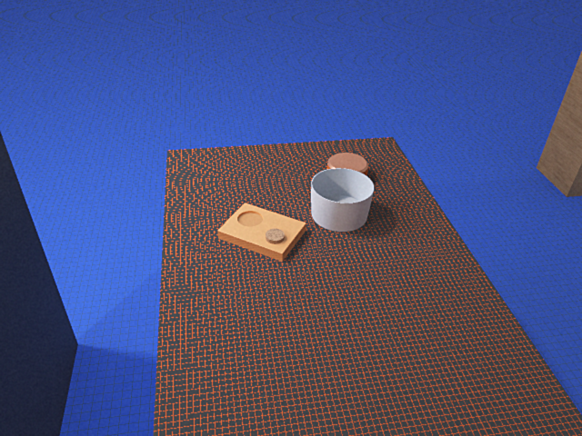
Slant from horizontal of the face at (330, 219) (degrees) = 86 deg
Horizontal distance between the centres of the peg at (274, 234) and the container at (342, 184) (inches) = 6 inches
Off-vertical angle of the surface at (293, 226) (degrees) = 90 deg
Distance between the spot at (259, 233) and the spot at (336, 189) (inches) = 8 inches
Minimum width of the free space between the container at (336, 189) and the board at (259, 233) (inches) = 1 inch
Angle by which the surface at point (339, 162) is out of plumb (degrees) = 90 deg
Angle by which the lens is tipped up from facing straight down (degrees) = 52 deg
